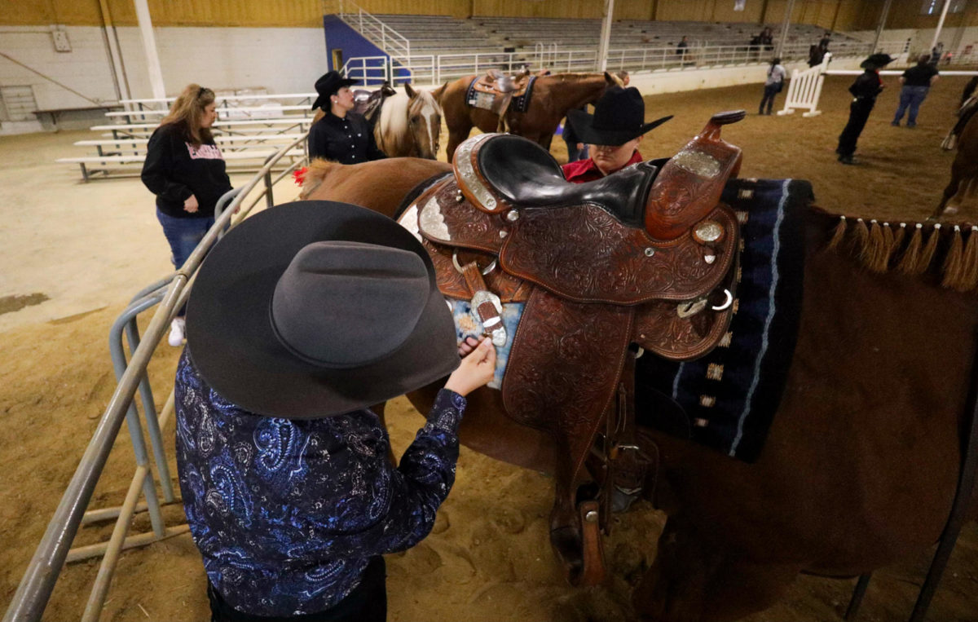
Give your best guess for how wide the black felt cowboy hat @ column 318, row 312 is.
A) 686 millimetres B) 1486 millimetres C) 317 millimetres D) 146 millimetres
C)

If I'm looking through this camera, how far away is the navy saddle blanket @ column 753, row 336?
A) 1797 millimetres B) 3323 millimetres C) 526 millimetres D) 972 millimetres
D)

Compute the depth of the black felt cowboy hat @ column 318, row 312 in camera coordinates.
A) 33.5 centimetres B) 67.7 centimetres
B)

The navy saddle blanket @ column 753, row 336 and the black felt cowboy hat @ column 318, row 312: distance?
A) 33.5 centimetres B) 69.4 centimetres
B)

